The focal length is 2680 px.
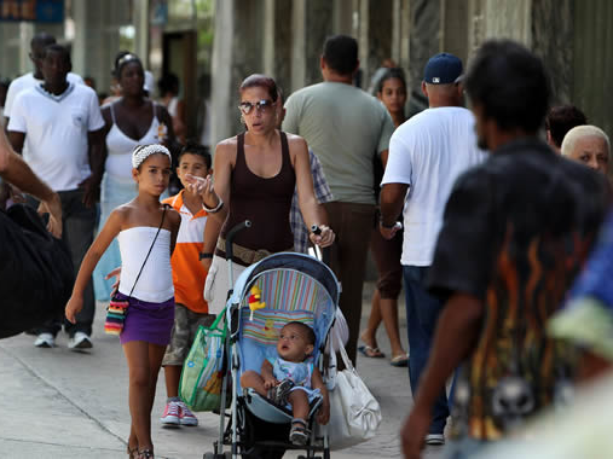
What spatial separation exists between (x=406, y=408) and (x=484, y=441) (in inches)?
367

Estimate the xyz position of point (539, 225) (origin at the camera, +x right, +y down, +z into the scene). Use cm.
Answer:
(54, -1, 626)

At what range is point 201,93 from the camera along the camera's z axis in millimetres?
36889

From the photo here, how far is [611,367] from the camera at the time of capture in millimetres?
4856

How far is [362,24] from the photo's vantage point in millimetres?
27543

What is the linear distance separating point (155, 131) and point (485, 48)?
13.9 meters

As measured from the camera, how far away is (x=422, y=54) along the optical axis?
24.8 metres

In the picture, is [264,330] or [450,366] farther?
[264,330]

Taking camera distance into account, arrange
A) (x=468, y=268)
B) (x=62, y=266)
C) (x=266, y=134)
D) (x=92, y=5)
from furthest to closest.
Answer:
(x=92, y=5)
(x=266, y=134)
(x=62, y=266)
(x=468, y=268)

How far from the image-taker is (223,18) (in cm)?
3218

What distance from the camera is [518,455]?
3.91 m

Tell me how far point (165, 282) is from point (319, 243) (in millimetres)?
756

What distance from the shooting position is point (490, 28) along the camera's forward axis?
68.6 ft

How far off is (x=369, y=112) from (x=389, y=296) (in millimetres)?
2088

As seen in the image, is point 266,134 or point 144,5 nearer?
point 266,134

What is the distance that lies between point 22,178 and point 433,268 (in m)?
4.47

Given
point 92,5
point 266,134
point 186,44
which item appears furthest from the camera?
point 92,5

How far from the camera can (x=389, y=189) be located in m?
13.1

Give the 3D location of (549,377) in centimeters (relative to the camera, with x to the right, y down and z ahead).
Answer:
(57, 35, 626)

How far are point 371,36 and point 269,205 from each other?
14.0 metres

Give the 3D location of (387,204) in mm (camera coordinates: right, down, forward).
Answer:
(400, -122, 13250)

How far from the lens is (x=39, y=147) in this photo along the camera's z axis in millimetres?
19458

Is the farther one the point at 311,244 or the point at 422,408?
the point at 311,244
